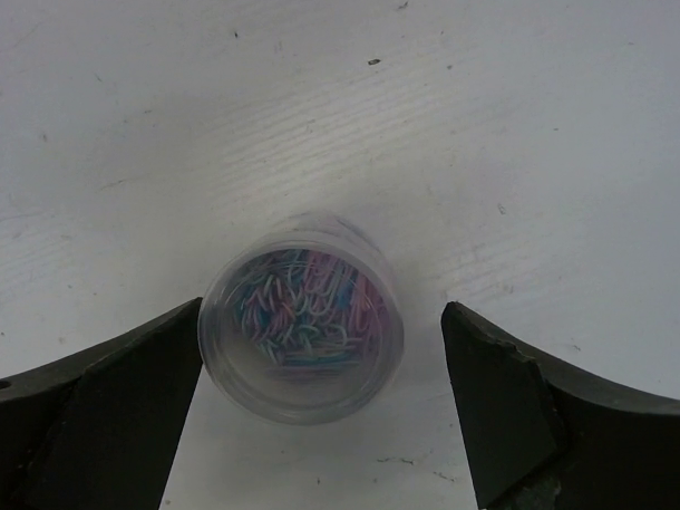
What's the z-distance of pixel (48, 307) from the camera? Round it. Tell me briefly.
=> The camera is separated from pixel (48, 307) by 18 cm.
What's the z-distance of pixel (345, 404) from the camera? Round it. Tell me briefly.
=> The camera is separated from pixel (345, 404) by 14 cm.
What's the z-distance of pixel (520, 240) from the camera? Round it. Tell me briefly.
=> The camera is separated from pixel (520, 240) by 17 cm.
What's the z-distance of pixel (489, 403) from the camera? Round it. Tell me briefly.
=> The camera is separated from pixel (489, 403) by 10 cm.
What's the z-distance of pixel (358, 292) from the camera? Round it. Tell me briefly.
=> The camera is separated from pixel (358, 292) by 13 cm.
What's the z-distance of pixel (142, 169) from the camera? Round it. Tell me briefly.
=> The camera is separated from pixel (142, 169) by 17 cm.
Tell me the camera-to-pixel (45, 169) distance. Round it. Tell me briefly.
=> Looking through the camera, pixel (45, 169) is about 17 cm away.
